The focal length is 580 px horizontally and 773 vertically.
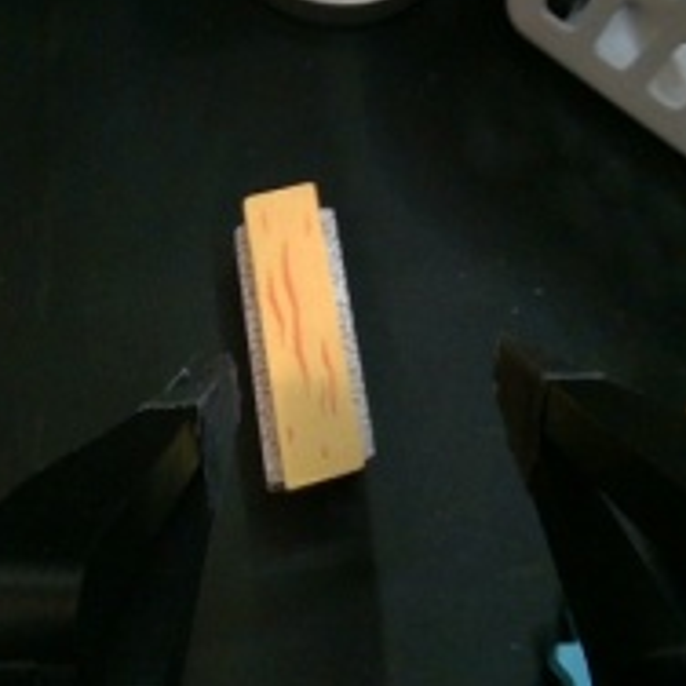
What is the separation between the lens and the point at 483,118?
0.246 m

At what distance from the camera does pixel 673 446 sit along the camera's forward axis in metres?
0.088

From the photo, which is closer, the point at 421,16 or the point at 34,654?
the point at 34,654

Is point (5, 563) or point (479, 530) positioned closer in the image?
point (5, 563)

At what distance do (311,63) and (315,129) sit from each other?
2.5cm

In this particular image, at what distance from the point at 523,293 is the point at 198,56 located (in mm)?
152

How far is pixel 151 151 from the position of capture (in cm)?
22.1

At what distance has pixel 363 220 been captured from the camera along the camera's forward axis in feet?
0.743

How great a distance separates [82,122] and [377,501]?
157 mm

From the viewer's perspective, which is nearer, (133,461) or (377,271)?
(133,461)

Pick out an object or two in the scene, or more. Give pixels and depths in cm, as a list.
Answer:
- egg sushi (311, 337): 18.3 cm

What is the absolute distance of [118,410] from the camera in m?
0.196

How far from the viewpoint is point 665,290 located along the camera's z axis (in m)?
0.238

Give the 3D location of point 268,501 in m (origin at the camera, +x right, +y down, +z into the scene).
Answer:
(-0.025, 0.040, 0.196)

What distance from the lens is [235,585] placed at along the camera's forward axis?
0.188 meters

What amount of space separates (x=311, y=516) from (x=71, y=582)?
12.9cm

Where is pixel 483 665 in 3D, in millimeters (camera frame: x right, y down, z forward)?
(46, 80, 192)

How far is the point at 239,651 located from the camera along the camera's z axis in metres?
0.184
